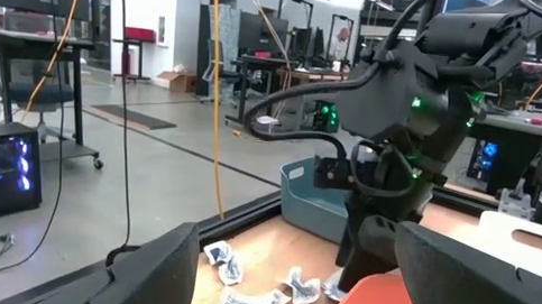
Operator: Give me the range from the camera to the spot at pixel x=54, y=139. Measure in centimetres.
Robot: 280.8 cm.
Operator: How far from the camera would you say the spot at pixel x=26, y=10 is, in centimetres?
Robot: 223.9 cm.
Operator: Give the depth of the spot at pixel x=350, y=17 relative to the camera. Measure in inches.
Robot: 200.9 in.
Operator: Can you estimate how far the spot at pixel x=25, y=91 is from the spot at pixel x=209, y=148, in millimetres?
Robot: 1551 mm.
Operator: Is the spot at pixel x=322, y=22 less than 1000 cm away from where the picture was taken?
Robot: Yes.
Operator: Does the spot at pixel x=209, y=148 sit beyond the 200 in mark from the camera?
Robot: No.
